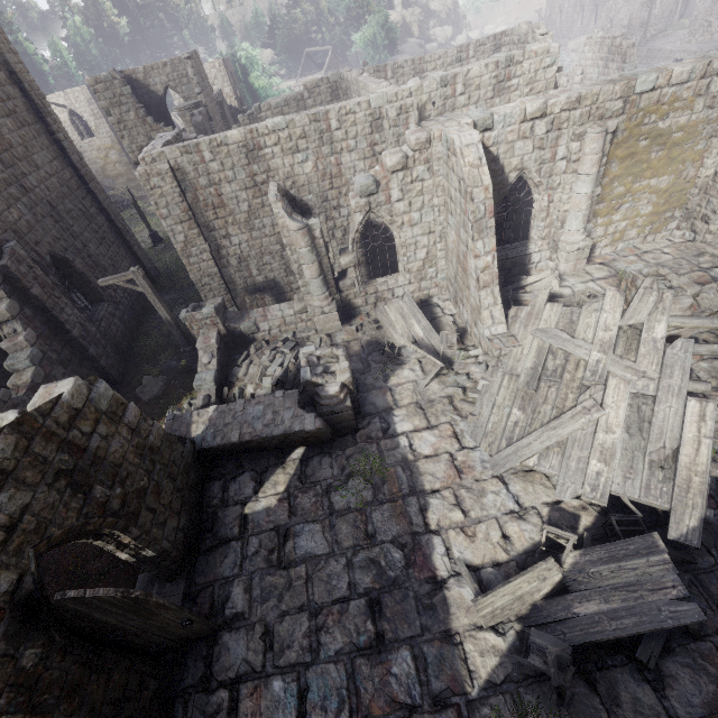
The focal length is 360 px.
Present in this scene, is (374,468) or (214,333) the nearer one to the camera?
(374,468)

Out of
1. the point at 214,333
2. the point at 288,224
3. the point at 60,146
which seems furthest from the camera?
the point at 60,146

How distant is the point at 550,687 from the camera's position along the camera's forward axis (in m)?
6.23

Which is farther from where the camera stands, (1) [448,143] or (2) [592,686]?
(1) [448,143]

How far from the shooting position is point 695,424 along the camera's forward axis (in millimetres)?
7586

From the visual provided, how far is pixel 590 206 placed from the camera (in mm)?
13125

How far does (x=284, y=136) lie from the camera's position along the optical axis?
45.2ft

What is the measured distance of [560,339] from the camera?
10148 mm

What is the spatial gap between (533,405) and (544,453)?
52.9 inches

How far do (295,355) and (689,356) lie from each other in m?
11.3

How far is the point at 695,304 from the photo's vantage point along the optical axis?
1105cm

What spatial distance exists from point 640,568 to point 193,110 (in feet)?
102

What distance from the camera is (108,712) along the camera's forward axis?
5887 millimetres

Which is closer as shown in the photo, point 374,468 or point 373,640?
point 373,640

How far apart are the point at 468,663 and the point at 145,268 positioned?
24.6 metres

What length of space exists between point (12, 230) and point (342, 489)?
1524 centimetres

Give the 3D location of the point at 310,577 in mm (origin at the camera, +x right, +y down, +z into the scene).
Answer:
(-1115, 4986, 8203)

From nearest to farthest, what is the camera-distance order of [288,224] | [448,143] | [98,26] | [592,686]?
[592,686] < [448,143] < [288,224] < [98,26]

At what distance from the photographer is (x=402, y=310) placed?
44.0 ft

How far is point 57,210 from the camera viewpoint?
16172 mm

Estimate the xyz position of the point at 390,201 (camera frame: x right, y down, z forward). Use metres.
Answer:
(1.09, -5.37, 12.23)

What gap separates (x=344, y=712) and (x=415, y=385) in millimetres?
7916

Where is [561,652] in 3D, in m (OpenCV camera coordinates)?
(3.40, 4.92, 6.02)
